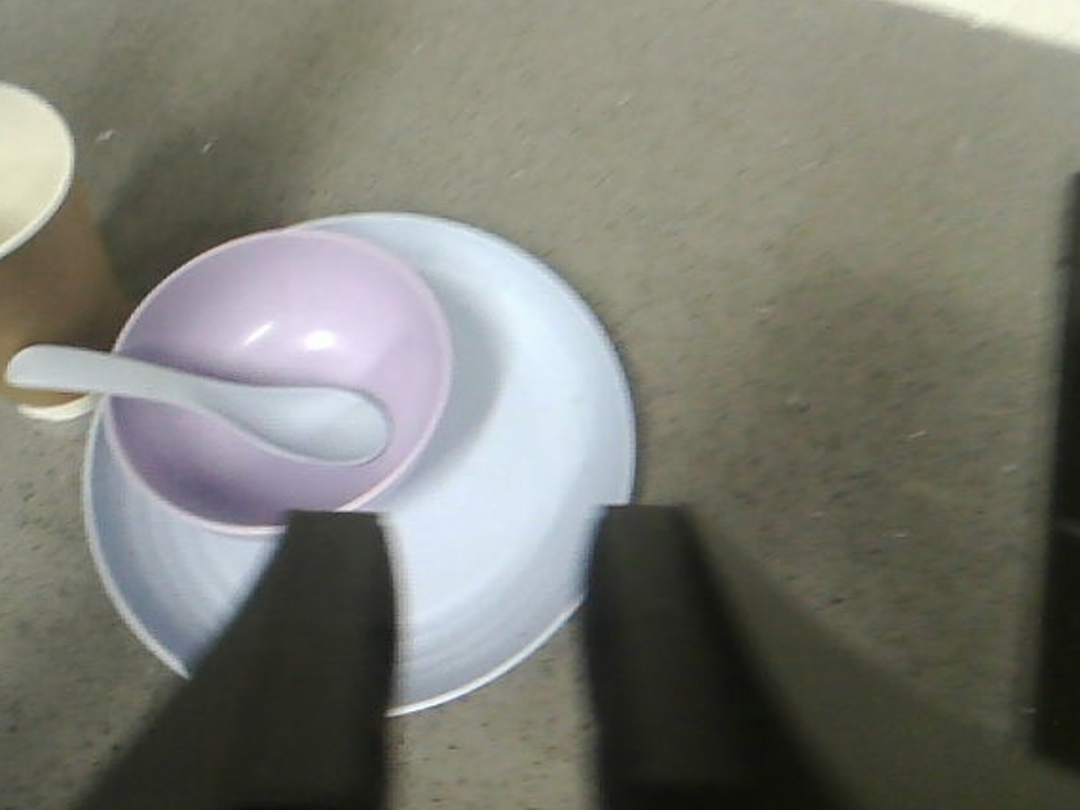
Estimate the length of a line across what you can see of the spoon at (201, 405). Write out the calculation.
Real span ≈ 14.9 cm
Opposite edges: (7, 376), (388, 433)
Apparent span = √((388 − 7)² + (433 − 376)²) = 385 px
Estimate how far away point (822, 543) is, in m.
0.405
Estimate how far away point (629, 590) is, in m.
0.096
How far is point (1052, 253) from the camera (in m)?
0.496
